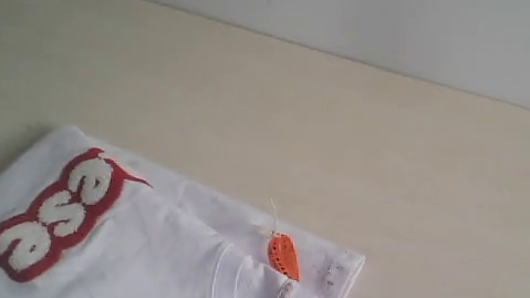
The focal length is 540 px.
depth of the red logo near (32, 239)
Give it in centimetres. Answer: The camera is 42.5 centimetres from the red logo near (32, 239).
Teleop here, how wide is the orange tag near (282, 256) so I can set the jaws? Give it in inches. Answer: That'd be about 0.9 inches.
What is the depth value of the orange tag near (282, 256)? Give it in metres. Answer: The camera is 0.426 metres from the orange tag near (282, 256).
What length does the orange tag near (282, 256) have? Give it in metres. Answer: I make the orange tag near (282, 256) about 0.035 metres.
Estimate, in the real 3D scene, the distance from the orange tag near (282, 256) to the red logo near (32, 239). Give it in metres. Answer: Roughly 0.194 metres.
